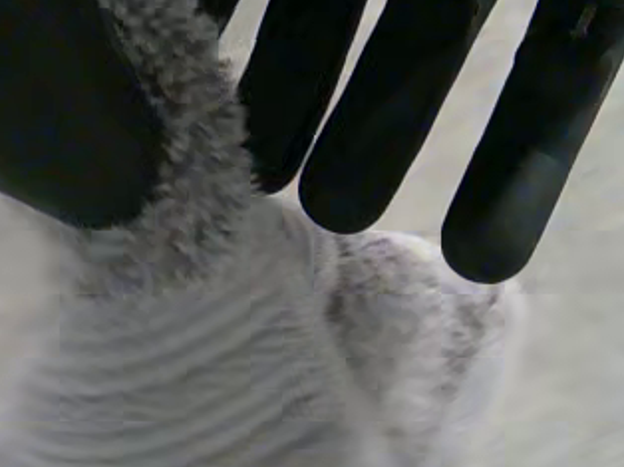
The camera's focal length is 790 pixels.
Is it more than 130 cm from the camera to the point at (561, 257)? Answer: nope
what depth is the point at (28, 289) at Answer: 57.5 cm
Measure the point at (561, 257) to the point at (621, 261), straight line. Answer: 3.8 cm
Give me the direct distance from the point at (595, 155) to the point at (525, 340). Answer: 13.6 cm
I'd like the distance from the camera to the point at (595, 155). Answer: 55.6 cm
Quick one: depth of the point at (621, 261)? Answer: 54.0 cm
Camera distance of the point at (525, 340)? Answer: 53.6 cm
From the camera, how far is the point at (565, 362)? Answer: 53.1 cm
